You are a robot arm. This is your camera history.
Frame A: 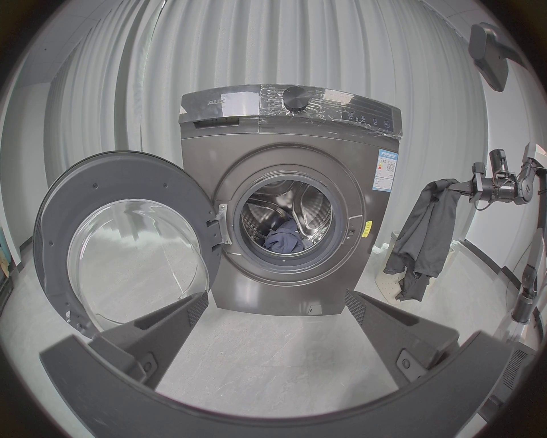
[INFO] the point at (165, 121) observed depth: 747 mm
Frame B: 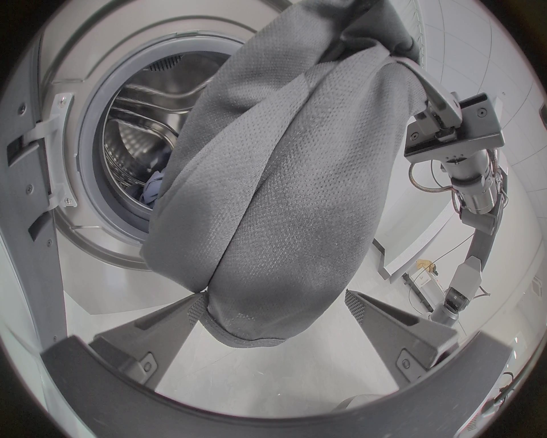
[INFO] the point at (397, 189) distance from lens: 1678 mm
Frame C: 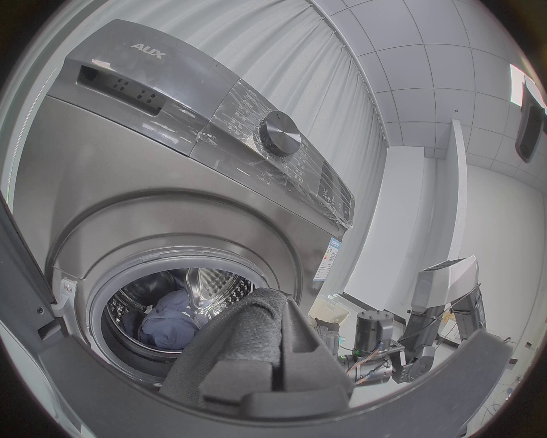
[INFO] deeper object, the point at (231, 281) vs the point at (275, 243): the point at (231, 281)
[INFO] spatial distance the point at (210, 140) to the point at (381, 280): 2430 mm
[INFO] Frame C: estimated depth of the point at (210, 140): 132 mm
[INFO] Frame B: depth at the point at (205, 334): 358 mm
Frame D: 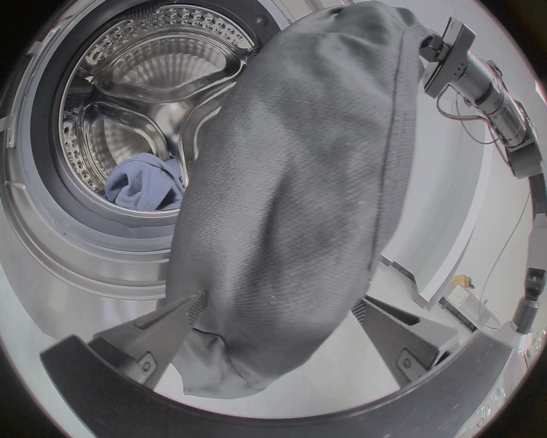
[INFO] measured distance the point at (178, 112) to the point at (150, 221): 280 mm
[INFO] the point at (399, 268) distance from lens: 1679 mm
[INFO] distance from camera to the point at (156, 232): 150 mm
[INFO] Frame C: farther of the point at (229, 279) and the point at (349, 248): the point at (349, 248)
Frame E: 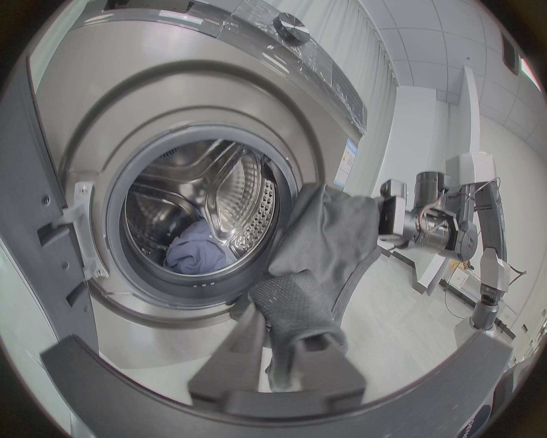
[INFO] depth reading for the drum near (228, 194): 506 mm
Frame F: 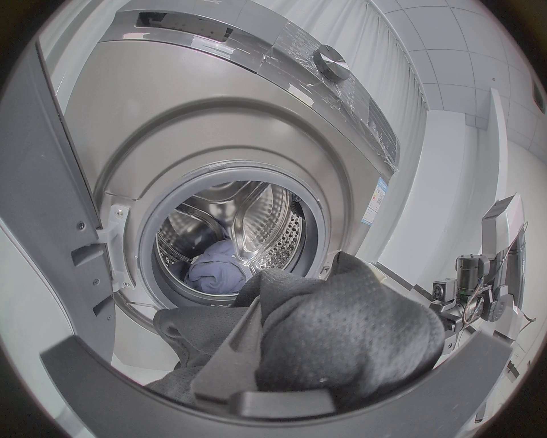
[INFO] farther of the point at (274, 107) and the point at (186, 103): the point at (274, 107)
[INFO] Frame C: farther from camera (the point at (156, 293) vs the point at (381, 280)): the point at (381, 280)
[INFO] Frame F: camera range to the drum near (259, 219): 549 mm
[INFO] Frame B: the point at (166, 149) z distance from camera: 355 mm
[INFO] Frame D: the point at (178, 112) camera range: 265 mm
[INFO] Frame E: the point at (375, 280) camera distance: 1131 mm
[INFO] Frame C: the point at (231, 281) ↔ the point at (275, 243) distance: 414 mm
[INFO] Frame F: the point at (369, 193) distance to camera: 280 mm
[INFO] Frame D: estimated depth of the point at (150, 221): 170 mm
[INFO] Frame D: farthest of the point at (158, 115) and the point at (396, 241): the point at (396, 241)
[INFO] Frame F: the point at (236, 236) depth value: 504 mm
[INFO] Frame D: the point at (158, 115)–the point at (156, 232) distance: 306 mm
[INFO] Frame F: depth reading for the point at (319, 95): 154 mm
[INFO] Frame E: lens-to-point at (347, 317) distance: 654 mm
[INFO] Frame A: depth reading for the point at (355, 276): 479 mm
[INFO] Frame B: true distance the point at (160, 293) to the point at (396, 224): 2706 mm
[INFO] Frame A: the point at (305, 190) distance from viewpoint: 656 mm
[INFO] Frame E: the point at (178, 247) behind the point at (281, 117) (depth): 118 mm
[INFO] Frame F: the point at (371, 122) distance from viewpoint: 202 mm
